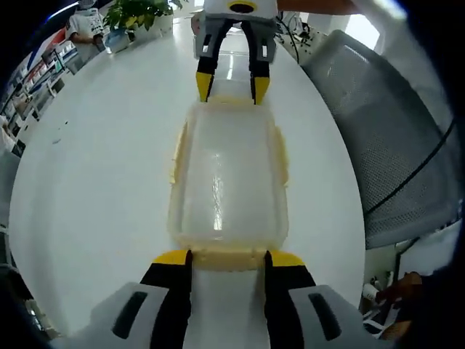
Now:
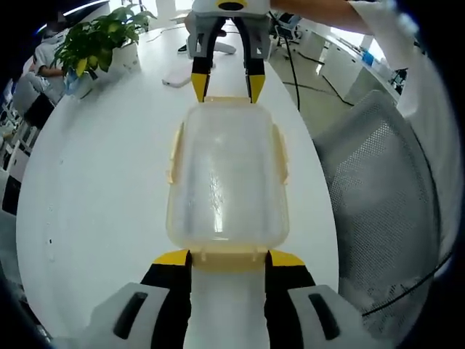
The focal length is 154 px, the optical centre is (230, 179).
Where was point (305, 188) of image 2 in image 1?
[295, 77]
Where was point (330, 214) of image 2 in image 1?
[318, 94]
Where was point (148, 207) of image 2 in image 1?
[181, 72]
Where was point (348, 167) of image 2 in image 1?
[326, 72]
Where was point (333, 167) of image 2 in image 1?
[317, 76]
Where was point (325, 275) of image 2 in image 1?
[325, 124]
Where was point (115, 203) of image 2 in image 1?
[153, 75]
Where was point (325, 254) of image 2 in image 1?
[320, 111]
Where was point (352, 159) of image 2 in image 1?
[327, 67]
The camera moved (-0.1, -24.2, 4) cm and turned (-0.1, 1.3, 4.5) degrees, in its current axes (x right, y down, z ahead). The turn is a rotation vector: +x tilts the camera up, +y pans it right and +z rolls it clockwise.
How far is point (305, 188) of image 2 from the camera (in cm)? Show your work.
Same point in image 1: (295, 77)
Lens distortion: too large to triangulate
Estimated depth ≈ 21.8 cm
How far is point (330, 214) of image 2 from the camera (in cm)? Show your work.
Same point in image 1: (318, 94)
Lens distortion: too large to triangulate
Estimated depth ≈ 20.3 cm
